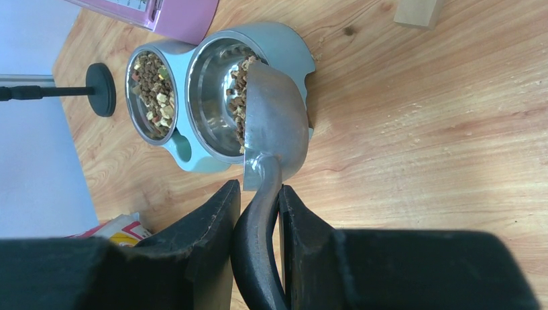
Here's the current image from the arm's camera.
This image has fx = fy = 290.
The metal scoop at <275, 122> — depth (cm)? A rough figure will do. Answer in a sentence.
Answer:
The estimated depth of the metal scoop at <275, 122> from the camera is 16 cm.
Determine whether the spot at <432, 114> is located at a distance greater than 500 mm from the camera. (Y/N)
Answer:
N
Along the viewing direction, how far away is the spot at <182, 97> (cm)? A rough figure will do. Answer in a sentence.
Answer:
Measured from the camera, the spot at <182, 97> is 34 cm away.
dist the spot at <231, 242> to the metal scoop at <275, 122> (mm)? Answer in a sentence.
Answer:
A straight line from the spot at <231, 242> to the metal scoop at <275, 122> would be 76 mm long.
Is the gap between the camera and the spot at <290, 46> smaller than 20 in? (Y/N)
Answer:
Y
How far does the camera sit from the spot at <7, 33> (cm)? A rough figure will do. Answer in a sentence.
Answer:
The z-distance from the camera to the spot at <7, 33> is 59 cm.
